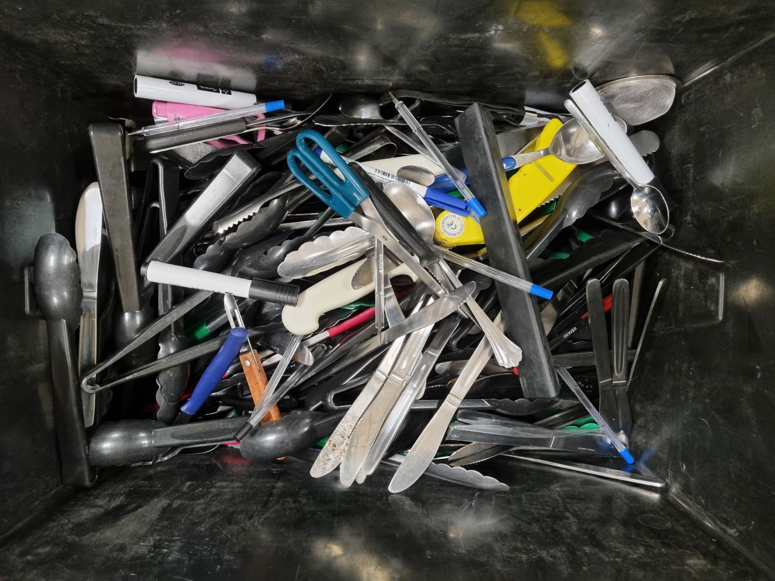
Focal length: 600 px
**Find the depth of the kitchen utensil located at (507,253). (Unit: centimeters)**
53 cm

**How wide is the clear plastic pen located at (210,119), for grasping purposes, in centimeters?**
1 cm

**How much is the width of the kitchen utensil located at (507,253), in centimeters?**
3 cm

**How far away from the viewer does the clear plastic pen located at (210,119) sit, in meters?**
0.56 m

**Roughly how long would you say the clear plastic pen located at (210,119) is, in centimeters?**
15 cm

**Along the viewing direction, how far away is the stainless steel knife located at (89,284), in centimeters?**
55 cm

